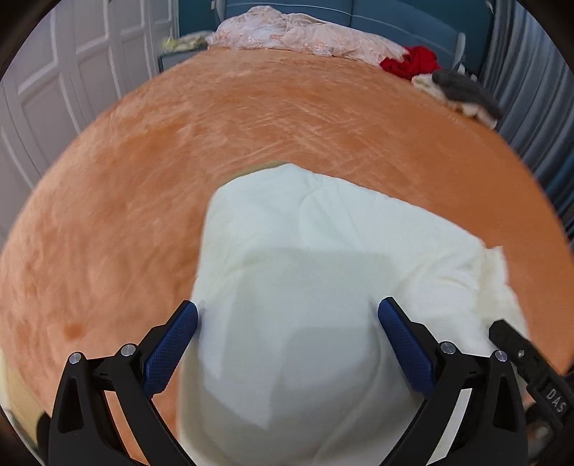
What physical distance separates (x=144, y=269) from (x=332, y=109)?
0.42 metres

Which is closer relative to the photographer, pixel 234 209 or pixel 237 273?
pixel 237 273

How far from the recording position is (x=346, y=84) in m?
0.52

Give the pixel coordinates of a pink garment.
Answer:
(297, 33)

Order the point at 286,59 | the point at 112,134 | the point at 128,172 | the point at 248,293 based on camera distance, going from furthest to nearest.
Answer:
the point at 286,59 → the point at 112,134 → the point at 128,172 → the point at 248,293

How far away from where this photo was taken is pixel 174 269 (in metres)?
0.18

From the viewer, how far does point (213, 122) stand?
0.32 meters

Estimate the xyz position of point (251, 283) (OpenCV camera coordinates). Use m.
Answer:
(-0.018, 0.020, 0.105)

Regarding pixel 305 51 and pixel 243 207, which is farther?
pixel 305 51

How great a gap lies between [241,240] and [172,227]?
0.404 feet

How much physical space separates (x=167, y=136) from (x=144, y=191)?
0.13 metres

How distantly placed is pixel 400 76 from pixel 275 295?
1297 mm

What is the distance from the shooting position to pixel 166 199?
22.0 cm

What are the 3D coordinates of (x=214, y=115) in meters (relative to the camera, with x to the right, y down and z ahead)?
(-0.132, -0.224, 0.336)

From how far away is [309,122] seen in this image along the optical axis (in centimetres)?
34.3

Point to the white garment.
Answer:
(322, 259)

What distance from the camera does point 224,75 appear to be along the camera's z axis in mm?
494

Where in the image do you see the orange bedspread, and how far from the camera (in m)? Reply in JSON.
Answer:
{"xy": [144, 178], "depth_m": 0.235}

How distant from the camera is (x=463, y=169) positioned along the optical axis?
0.34 m

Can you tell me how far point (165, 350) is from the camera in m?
0.07
